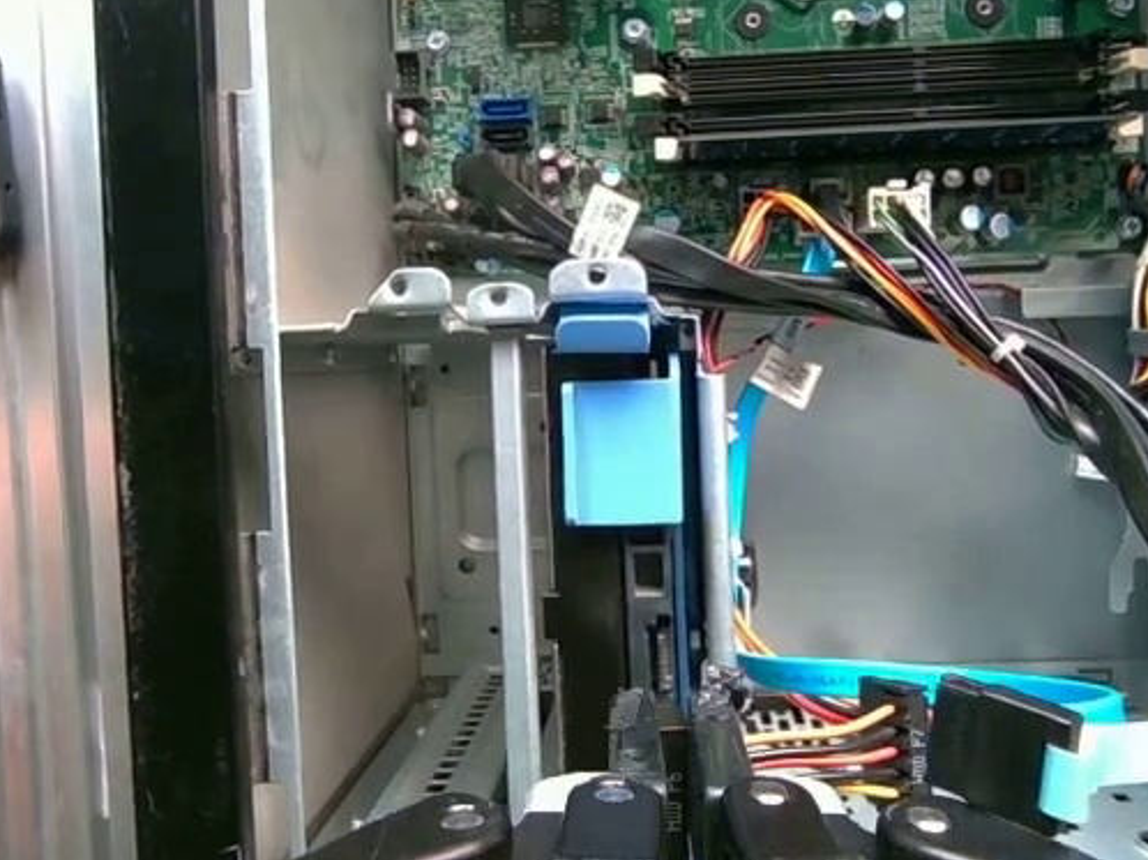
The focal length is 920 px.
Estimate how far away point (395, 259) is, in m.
0.30
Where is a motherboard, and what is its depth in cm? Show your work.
Location: (692, 10)
Edge pixels: (395, 34), (1139, 34)
Span in the image = 1139 - 395 = 744 px
Physical span: about 24.3 cm
Distance = focal length * physical span / span in the image = 920 * 24.3 / 744 = 30.0 cm
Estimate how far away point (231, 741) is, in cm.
15.2
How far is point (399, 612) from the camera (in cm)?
29.4
